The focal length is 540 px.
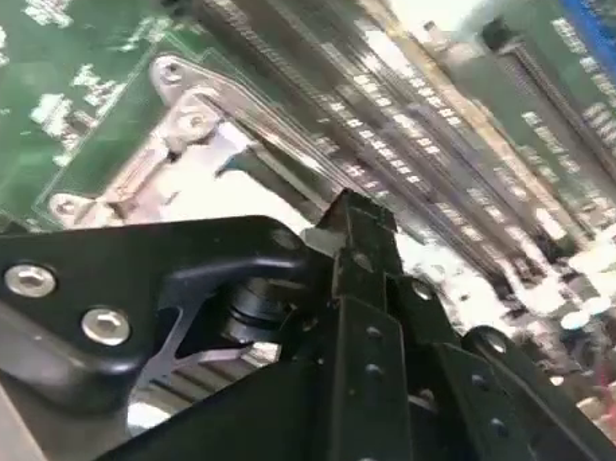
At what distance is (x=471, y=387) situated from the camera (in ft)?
0.298

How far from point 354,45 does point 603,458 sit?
0.112 meters

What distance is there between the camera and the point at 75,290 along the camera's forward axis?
0.077 meters

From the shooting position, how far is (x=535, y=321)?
206 millimetres

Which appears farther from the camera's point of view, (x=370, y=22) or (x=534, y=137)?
(x=534, y=137)

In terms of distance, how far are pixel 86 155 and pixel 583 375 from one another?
20.0 cm

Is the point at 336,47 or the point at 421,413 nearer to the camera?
the point at 421,413

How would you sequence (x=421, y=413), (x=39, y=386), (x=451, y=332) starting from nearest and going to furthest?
1. (x=39, y=386)
2. (x=421, y=413)
3. (x=451, y=332)

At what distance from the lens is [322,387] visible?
0.081 meters

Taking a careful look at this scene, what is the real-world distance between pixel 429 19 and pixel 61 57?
9.9 centimetres

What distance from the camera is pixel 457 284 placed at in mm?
193

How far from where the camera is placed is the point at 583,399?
0.689 feet

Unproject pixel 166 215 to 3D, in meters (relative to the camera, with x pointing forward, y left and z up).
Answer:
(0.165, 0.044, 0.004)

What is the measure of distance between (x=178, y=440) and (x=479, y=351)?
7.4 cm

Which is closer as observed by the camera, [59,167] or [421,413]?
[421,413]

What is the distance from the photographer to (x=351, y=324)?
0.305 feet

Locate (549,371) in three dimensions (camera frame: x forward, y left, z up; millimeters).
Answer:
(212, -99, -58)

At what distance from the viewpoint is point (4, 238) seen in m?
0.079

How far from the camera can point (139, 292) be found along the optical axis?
0.270ft

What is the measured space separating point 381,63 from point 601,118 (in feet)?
0.234

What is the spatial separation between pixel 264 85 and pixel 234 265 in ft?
0.222

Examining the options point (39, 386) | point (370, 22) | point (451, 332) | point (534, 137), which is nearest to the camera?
point (39, 386)

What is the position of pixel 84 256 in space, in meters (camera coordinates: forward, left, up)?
(0.083, 0.035, -0.004)
